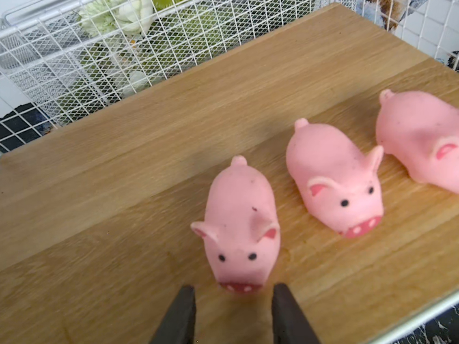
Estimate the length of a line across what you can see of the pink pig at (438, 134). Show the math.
Real span ≈ 3.2 cm
Edge pixels: (433, 183), (442, 100)
Apparent span = sqrt((442 - 433)^2 + (183 - 100)^2) = 83 px
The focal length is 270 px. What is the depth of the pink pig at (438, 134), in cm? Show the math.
Distance = focal length * real span / apparent span = 270 * 3.2 / 83 = 10.4 cm
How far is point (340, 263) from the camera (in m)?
0.109
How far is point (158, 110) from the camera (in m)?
0.191
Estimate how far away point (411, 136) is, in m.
0.111
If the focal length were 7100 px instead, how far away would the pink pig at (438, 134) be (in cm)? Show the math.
Distance = focal length * real span / apparent span = 7100 * 3.2 / 83 = 273.7 cm
